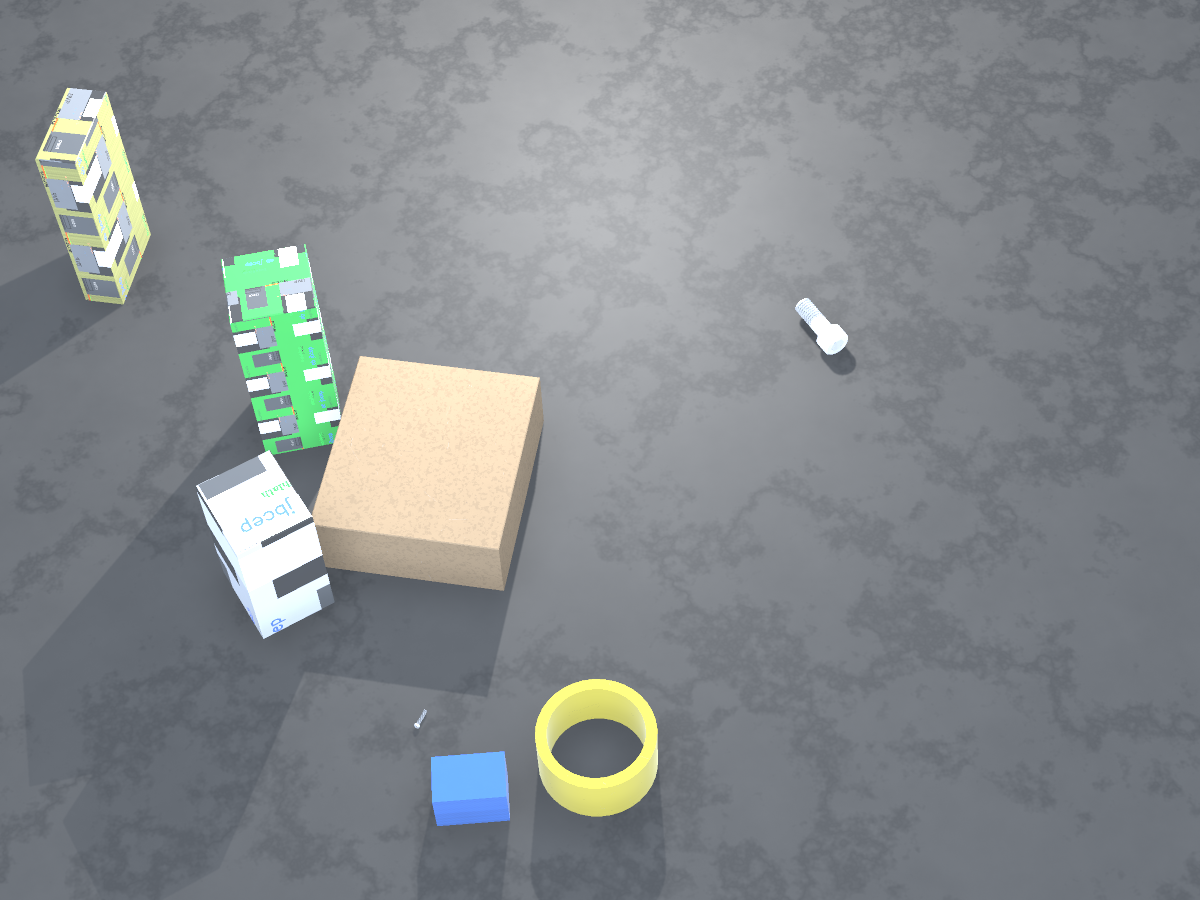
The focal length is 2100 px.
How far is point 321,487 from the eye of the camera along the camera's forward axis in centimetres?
171.7

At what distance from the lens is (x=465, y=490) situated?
5.614 feet

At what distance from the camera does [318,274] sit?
1934 millimetres

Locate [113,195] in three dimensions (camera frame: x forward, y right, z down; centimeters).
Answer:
(186.2, -43.2, -22.6)

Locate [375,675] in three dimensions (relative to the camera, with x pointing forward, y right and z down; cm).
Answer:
(168.7, -18.1, 18.1)

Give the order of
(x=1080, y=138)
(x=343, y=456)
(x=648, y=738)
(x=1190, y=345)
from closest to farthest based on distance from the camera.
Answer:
(x=648, y=738), (x=343, y=456), (x=1190, y=345), (x=1080, y=138)

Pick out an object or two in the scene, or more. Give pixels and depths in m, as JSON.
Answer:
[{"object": "box", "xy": [266, 543], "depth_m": 1.615}, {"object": "block", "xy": [470, 788], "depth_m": 1.580}]

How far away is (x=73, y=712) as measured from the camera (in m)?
1.676

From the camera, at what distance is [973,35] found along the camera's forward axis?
6.849 ft

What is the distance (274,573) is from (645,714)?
0.313 m

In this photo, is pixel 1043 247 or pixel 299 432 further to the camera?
pixel 1043 247

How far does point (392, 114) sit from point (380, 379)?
380 mm

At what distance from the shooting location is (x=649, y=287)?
75.29 inches

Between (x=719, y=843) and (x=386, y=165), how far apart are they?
2.516 feet

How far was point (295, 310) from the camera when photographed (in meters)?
1.671

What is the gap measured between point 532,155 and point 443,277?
0.170m

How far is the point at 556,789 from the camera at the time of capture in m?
1.598
